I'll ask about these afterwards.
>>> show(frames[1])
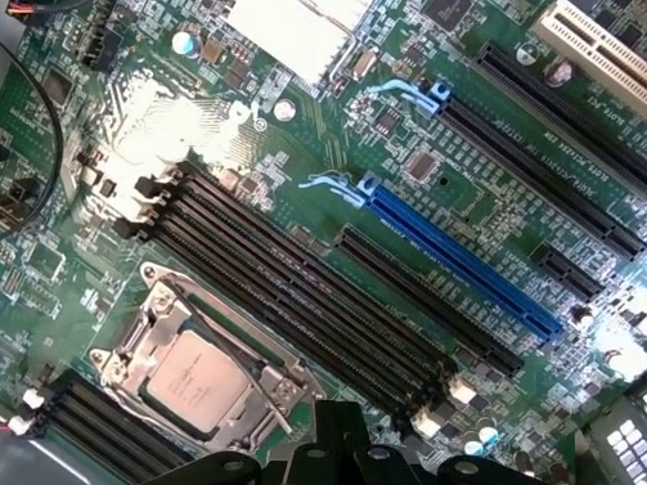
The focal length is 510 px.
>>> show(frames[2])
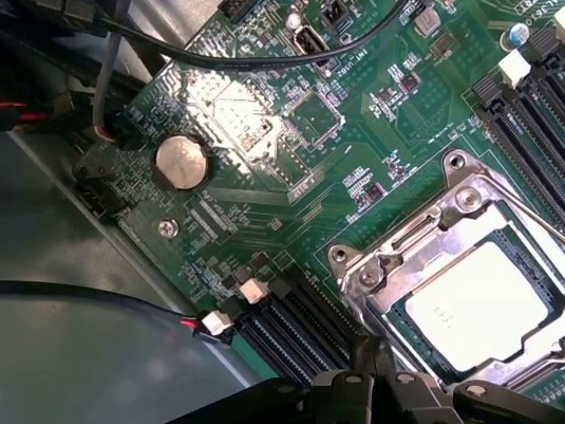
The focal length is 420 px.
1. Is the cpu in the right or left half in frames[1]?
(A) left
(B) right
A
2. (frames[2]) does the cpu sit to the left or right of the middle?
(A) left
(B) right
B
